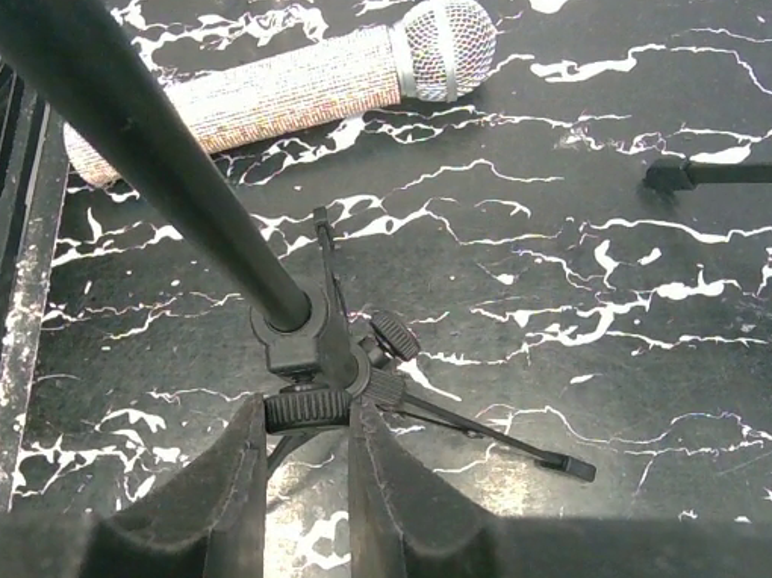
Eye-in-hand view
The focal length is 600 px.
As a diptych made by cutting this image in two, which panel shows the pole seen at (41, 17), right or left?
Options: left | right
left
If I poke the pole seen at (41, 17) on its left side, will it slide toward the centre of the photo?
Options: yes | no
yes
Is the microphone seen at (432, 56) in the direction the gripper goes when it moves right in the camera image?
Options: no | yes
yes
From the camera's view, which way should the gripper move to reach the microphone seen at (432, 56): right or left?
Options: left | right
right
